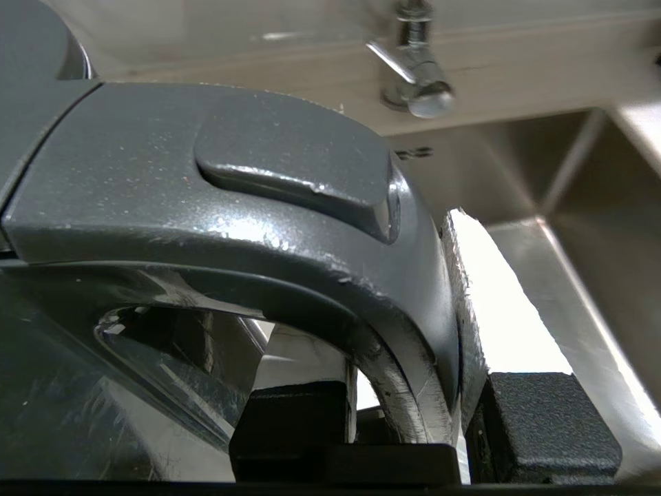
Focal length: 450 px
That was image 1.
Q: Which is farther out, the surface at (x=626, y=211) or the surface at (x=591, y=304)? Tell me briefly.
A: The surface at (x=591, y=304) sits farther back.
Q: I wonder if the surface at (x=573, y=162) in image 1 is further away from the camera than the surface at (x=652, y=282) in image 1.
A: Yes
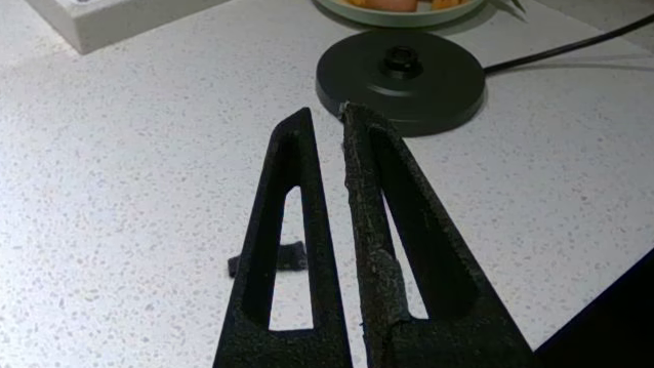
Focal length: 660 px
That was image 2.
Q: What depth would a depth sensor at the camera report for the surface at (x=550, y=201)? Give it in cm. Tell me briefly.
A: Approximately 45.8 centimeters.
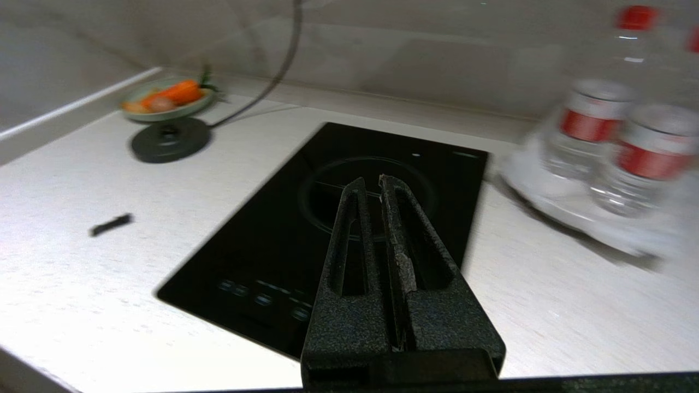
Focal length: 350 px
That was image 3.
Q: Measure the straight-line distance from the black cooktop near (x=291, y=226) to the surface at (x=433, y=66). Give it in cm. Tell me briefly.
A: It comes to 37.3 centimeters.
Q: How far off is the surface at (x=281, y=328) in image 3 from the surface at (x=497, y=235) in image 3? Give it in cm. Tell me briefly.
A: Approximately 28.4 centimeters.
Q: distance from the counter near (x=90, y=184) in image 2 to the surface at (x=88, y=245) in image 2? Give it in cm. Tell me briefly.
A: The distance is about 6.0 centimeters.
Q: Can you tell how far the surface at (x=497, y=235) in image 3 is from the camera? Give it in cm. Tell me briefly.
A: Depth: 44.5 centimeters.
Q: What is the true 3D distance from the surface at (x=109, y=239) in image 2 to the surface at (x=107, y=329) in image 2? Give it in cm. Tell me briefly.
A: That's roughly 7.0 centimeters.
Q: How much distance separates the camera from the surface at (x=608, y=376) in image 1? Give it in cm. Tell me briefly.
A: The camera is 54.9 centimeters from the surface at (x=608, y=376) in image 1.
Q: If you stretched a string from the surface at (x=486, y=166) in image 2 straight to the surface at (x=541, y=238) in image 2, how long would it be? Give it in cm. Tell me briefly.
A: Best guess: 7.2 centimeters.
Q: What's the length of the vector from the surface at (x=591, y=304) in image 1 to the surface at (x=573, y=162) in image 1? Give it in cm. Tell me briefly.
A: Close to 19.8 centimeters.
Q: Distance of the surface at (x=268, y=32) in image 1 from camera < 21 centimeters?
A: No
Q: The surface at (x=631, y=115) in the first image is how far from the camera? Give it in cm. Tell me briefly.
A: The surface at (x=631, y=115) in the first image sits about 50.4 centimeters away.
